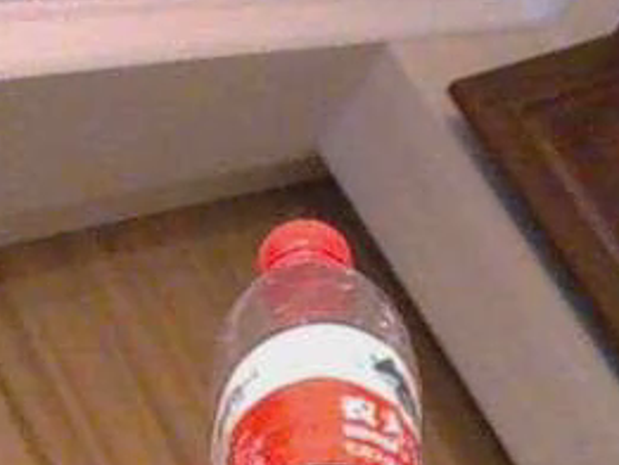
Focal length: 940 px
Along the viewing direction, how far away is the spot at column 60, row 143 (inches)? 77.6 inches
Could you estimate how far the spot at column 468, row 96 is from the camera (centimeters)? 209.4 centimeters
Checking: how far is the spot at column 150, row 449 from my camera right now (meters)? 2.168 meters
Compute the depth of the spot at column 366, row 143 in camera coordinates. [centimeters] 240.6 centimeters
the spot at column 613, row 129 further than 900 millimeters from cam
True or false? true
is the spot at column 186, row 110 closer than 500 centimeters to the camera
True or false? true
